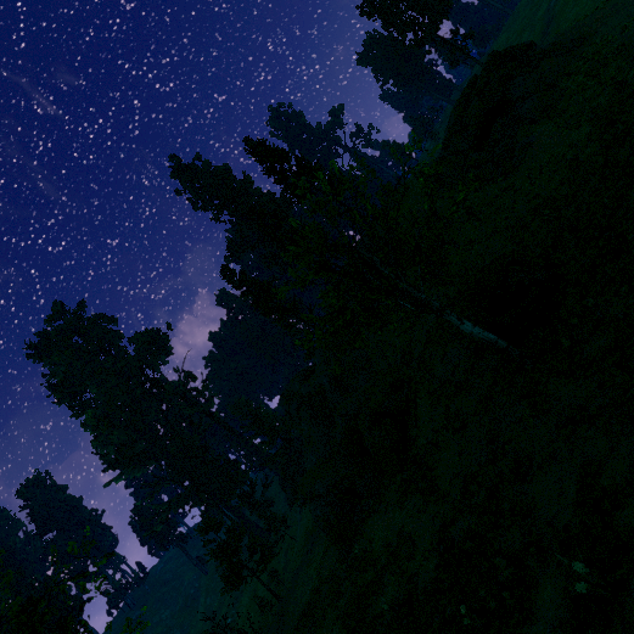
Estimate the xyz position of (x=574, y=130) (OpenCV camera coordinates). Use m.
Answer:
(13.68, -9.97, 20.25)

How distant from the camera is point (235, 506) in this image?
6966 cm

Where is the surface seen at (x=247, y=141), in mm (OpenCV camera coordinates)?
(-7472, -18584, 39786)

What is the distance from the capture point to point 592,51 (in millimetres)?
21466

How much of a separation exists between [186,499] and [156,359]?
25222 millimetres

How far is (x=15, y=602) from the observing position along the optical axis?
603 inches

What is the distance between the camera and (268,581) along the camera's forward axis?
60352 millimetres

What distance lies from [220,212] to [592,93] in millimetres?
53405

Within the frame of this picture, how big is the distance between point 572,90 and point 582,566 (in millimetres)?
25286

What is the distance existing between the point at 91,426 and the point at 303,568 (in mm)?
54981

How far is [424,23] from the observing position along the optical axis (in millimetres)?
50018

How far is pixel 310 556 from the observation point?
39933 mm

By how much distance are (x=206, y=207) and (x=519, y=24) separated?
57.7 m

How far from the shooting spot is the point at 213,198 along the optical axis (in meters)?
65.5

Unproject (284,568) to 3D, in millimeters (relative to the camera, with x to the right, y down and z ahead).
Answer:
(-4995, 36273, 59264)

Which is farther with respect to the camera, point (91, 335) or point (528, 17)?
point (91, 335)

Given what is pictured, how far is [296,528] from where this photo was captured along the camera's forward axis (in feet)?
201

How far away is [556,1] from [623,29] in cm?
3663

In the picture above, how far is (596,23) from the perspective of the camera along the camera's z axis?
2446 centimetres

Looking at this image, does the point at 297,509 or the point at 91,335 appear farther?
the point at 91,335
